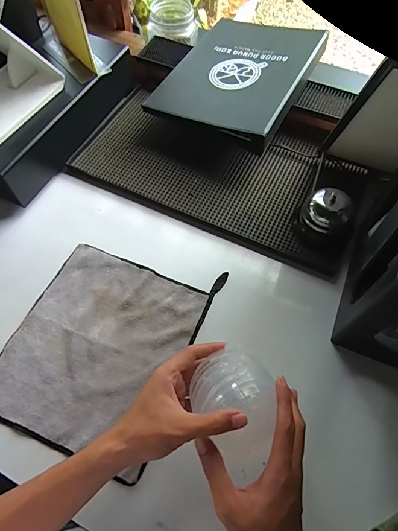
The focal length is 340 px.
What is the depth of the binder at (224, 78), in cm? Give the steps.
Endpoints: (317, 29), (250, 150)
Real size ≈ 25.8 cm
Size in the image = √((317 − 250)² + (150 − 29)²) = 138 px
Depth = focal length × real size ÷ size in the image = 340 × 25.8 ÷ 138 = 63.6 cm
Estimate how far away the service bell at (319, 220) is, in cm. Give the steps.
Endpoints: (294, 216), (352, 216)
Real size ≈ 9.1 cm
Size in the image = 352 − 294 = 58 px
Depth = focal length × real size ÷ size in the image = 340 × 9.1 ÷ 58 = 53.3 cm
